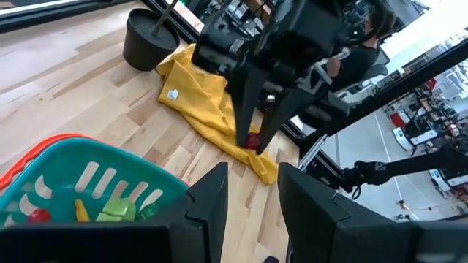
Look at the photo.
(1) What advance is still needed to bring the fingertips level with the basket located at (83,170)? Round it. Spell it out.
Solution: Twenty-two centimetres
(2) Checking alignment with the basket located at (83,170): does the arm go left or right?
Solution: Left
(3) In this picture, the small red ball located at (39,216) is left of the gripper or right?
Solution: Left
(4) How far is the small red ball located at (39,216) in front of your fingers, counting only the direction they point? Round it. Spell it out.
Solution: Fifteen centimetres
